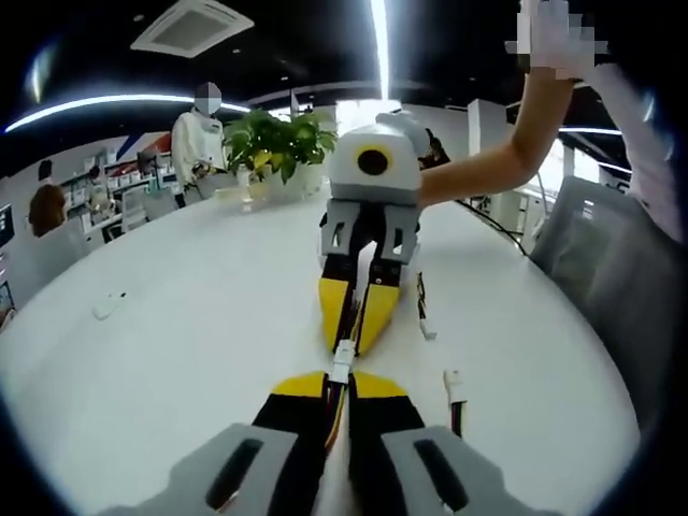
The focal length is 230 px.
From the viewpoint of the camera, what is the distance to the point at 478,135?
3.719 meters

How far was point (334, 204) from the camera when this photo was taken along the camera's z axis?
199mm

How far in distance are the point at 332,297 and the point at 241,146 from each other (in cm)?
64.3

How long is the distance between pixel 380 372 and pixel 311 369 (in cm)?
4.5

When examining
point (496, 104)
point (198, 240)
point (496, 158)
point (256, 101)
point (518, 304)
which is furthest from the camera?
point (256, 101)

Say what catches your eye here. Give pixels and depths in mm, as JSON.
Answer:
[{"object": "plant", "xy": [274, 140], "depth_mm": 554}, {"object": "white table", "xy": [172, 355], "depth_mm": 135}]

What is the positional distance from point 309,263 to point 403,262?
14.3 centimetres

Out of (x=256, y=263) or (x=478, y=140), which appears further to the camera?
(x=478, y=140)

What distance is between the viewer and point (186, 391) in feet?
0.354

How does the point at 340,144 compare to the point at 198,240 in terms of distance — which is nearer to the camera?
the point at 340,144

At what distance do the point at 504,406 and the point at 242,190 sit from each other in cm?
71.2

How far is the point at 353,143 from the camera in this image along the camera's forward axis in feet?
0.516

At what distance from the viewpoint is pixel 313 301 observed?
0.208 m

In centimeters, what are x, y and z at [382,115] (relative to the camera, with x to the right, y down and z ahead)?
(3.7, -14.0, 17.6)

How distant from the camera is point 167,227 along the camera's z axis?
0.546 m

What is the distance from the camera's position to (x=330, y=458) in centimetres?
7.9

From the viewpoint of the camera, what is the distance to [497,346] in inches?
5.49

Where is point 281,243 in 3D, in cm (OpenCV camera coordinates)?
(-9.8, -3.5, 34.9)
